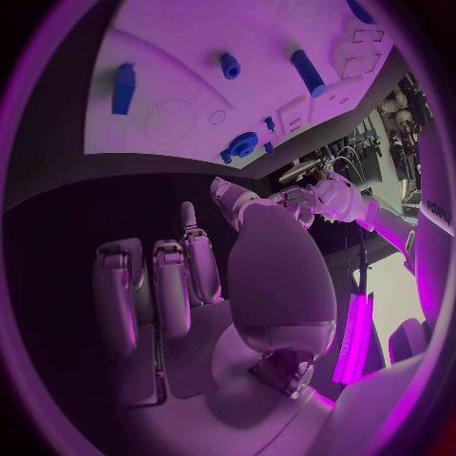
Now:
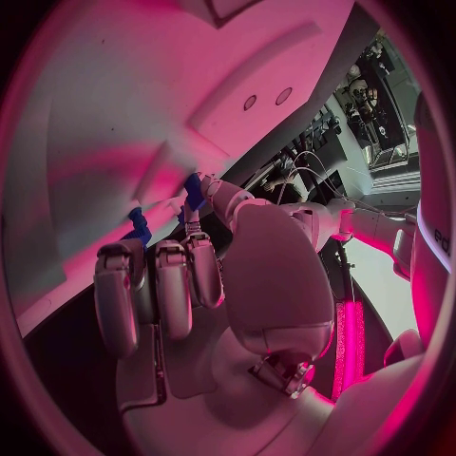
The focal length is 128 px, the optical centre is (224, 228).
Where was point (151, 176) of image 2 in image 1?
[293, 104]
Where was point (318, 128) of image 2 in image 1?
[361, 142]
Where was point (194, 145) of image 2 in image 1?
[308, 103]
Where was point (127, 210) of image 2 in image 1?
[271, 113]
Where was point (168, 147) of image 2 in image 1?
[304, 97]
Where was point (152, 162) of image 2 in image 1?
[296, 99]
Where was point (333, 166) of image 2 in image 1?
[369, 183]
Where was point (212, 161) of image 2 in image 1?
[305, 117]
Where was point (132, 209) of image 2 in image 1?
[271, 115]
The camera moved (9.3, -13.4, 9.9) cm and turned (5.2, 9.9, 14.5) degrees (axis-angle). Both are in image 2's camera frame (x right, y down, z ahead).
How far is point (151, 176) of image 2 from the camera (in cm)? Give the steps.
Same point in image 1: (293, 104)
Lens distortion: too large to triangulate
Estimated depth: about 8.1 cm
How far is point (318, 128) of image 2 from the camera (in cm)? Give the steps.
Same point in image 1: (361, 142)
Lens distortion: too large to triangulate
Estimated depth: about 94.1 cm
